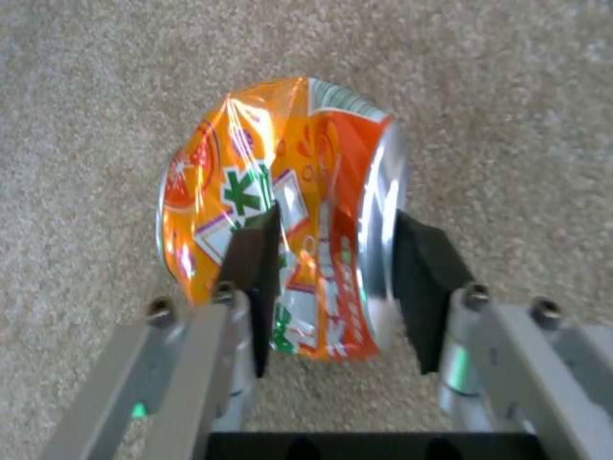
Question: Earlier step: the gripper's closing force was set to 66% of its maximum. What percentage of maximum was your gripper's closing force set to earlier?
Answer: It was set to 66% of its maximum.

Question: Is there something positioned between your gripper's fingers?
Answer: Yes, there is.

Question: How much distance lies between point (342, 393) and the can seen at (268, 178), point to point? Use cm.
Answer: 8.9 cm

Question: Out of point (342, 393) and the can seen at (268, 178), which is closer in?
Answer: The can seen at (268, 178)

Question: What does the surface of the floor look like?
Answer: It is a greyish-beige, speckled surface that looks like carpet.

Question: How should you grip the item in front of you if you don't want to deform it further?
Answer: Gently, with light, even pressure.

